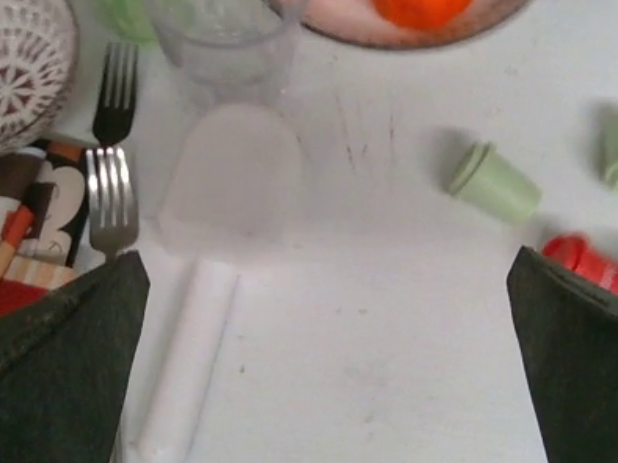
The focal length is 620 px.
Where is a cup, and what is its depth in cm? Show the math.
Pixel: (485, 182)
Edges: (459, 164), (539, 204)
Size in pixels = √((539 - 459)² + (204 - 164)²) = 89 px
True size ≈ 4.7 cm
Depth = focal length · true size / size in pixels = 620 · 4.7 / 89 = 32.7 cm
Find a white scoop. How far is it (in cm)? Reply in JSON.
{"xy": [234, 187], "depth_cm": 30.7}
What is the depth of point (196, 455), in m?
0.294
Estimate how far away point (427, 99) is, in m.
0.376
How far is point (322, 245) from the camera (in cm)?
33.8
